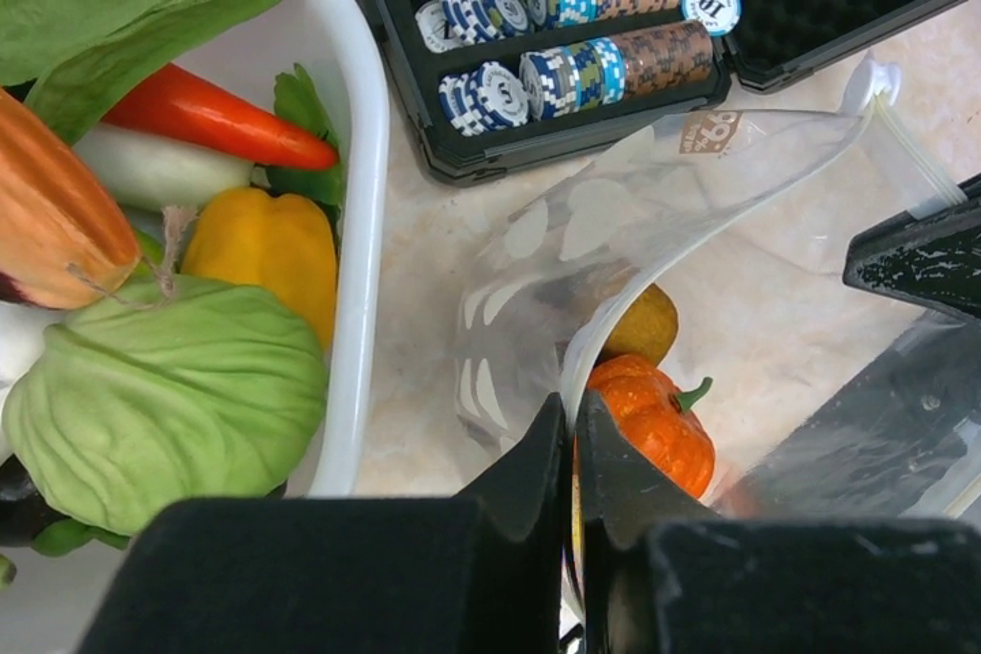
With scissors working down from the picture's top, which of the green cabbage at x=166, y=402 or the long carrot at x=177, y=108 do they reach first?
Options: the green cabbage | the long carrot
the long carrot
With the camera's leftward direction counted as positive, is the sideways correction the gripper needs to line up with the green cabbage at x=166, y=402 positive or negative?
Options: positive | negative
positive
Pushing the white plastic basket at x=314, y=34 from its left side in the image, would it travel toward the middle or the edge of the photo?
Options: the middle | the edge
the middle
